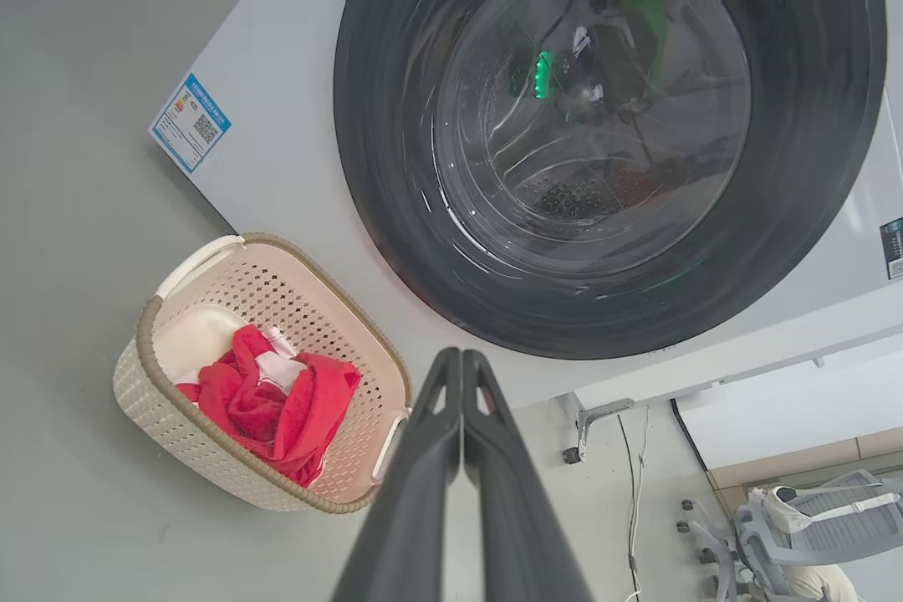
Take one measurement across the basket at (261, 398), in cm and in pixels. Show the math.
True size: about 22.4 cm
Edges: (204, 476), (340, 291)
Size in pixels = sqrt((340 - 204)^2 + (476 - 291)^2) = 230 px
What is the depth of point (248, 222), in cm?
51.2
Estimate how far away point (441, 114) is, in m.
0.416
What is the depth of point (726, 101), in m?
0.358
